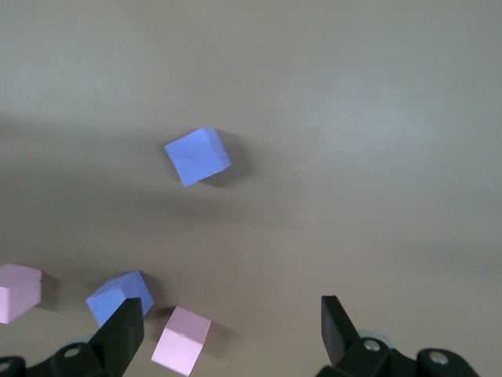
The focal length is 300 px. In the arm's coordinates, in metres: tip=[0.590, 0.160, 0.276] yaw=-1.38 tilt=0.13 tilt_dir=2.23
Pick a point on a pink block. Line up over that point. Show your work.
Pink block: pixel (178, 349)
Going straight down, the gripper lands at: (265, 197)
Offset right in the picture ~ -0.123 m
Offset up in the picture ~ -0.210 m
Picture right, in the arm's axes = (cos(yaw), sin(yaw)) = (cos(-1.38), sin(-1.38)) = (0.190, -0.982)
Picture up, in the arm's axes = (-sin(yaw), cos(yaw)) = (0.982, 0.190)
Move = offset right * picture right + offset up * picture up = -0.123 * (0.190, -0.982) + (-0.210) * (0.982, 0.190) = (-0.230, 0.081) m
New position = tip + move = (0.590, 0.160) + (-0.230, 0.081) = (0.360, 0.241) m
Length of the move = sqrt((-0.230)**2 + 0.081**2) = 0.244 m
Lined up to begin with (within 0.02 m)? 0.244 >= 0.02, so no
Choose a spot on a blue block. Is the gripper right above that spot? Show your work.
Blue block: pixel (198, 155)
Going straight down, the gripper lands at: (265, 197)
Offset right in the picture ~ -0.078 m
Offset up in the picture ~ 0.066 m
Picture right, in the arm's axes = (cos(yaw), sin(yaw)) = (cos(-1.38), sin(-1.38)) = (0.190, -0.982)
Picture up, in the arm's axes = (-sin(yaw), cos(yaw)) = (0.982, 0.190)
Move = offset right * picture right + offset up * picture up = -0.078 * (0.190, -0.982) + 0.066 * (0.982, 0.190) = (0.050, 0.089) m
New position = tip + move = (0.590, 0.160) + (0.050, 0.089) = (0.640, 0.249) m
Length of the move = sqrt(0.050**2 + 0.089**2) = 0.102 m
Lined up (within 0.02 m)? 0.102 >= 0.02, so no
